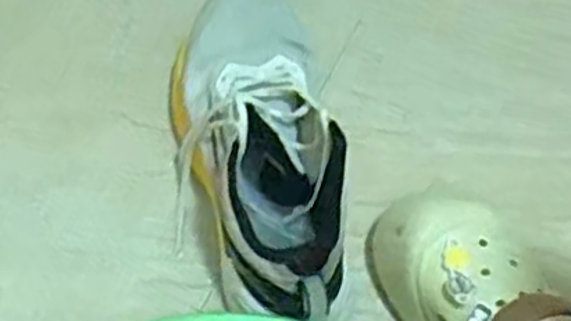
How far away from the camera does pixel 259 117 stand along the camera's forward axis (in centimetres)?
60.4

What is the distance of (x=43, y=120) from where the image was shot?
67.2cm

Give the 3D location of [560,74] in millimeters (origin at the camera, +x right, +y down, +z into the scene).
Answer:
(253, -79, 768)

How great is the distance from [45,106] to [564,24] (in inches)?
18.36

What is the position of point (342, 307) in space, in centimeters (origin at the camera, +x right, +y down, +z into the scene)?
(4.4, 11.3, 64.6)

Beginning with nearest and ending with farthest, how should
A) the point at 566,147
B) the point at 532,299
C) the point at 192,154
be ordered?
the point at 532,299
the point at 192,154
the point at 566,147

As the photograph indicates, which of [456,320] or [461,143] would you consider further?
[461,143]

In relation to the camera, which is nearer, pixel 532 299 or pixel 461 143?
pixel 532 299

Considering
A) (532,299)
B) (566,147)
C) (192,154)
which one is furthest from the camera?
(566,147)

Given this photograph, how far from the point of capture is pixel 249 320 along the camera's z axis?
1.680 feet

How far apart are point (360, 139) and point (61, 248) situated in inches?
9.80

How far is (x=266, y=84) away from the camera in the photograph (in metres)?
0.635

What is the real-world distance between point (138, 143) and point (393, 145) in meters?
0.208

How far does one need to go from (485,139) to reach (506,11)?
0.496 ft

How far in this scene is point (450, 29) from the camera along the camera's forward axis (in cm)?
77.9

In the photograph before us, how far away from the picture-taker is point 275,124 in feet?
2.061

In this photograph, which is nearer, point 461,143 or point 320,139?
point 320,139

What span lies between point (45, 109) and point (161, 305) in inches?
7.25

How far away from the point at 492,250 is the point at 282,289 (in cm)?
16.5

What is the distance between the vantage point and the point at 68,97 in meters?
0.684

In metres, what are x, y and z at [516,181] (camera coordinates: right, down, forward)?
(0.193, 0.017, 0.701)

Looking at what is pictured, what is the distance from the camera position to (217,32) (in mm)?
670

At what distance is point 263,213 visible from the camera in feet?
2.084
